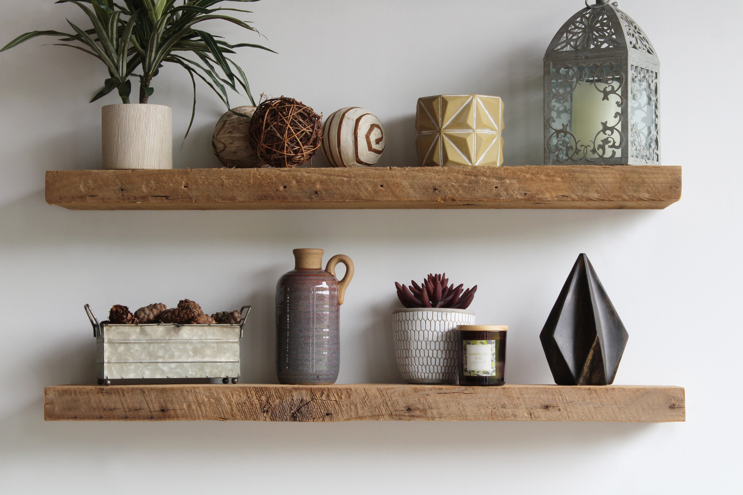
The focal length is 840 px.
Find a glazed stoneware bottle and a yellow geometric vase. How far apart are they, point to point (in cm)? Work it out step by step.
Glazed stoneware bottle: pixel (309, 319), depth ~ 135.7 cm
Yellow geometric vase: pixel (460, 130), depth ~ 134.9 cm
Gap across the image ~ 39.1 cm
Depth gap = 135.7 - 134.9 = 0.8 cm
Straight-line distance = sqrt(gap across the image**2 + depth gap**2) = sqrt(39.1**2 + 0.8**2) = 39.1 cm
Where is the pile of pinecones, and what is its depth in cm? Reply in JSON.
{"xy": [171, 315], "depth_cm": 135.9}
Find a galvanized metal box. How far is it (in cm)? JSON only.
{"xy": [167, 350], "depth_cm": 134.4}
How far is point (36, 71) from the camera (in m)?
1.48
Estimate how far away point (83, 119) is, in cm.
147.2
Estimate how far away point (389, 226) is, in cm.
146.2
